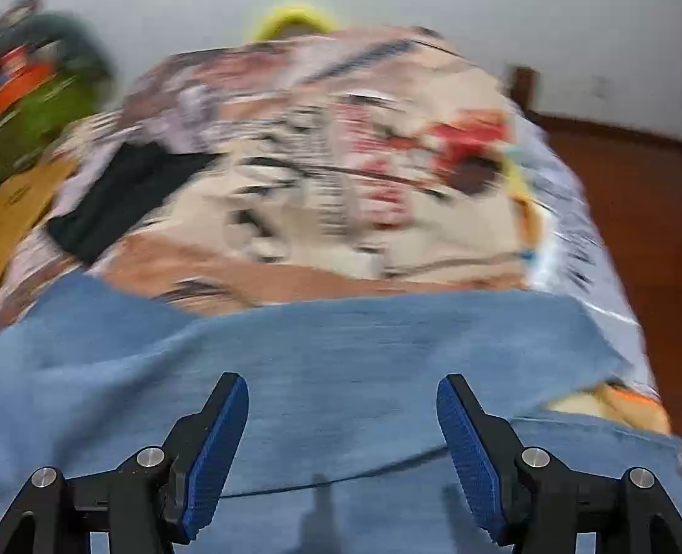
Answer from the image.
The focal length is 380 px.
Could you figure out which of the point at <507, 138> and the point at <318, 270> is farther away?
point at <507, 138>
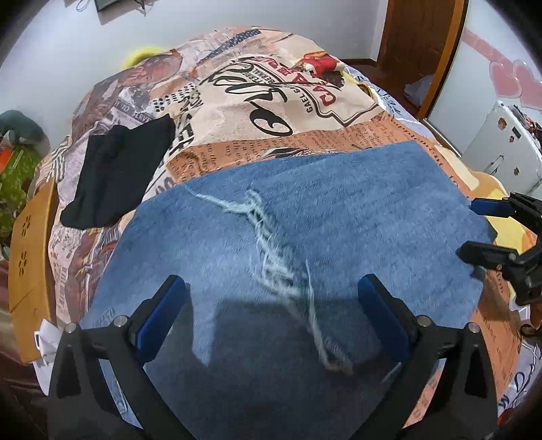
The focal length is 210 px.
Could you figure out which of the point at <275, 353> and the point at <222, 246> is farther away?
point at <222, 246>
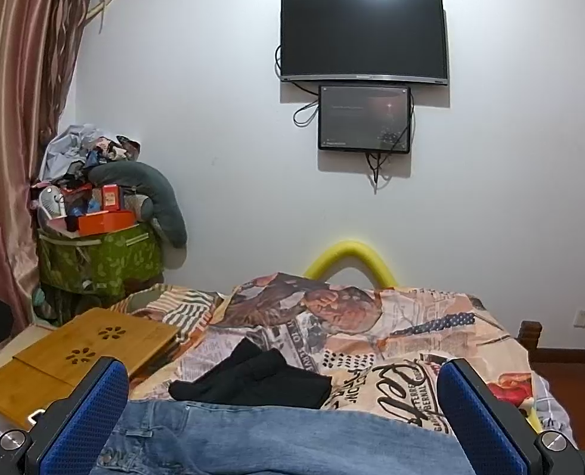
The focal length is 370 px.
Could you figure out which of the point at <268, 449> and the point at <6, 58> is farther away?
point at <6, 58>
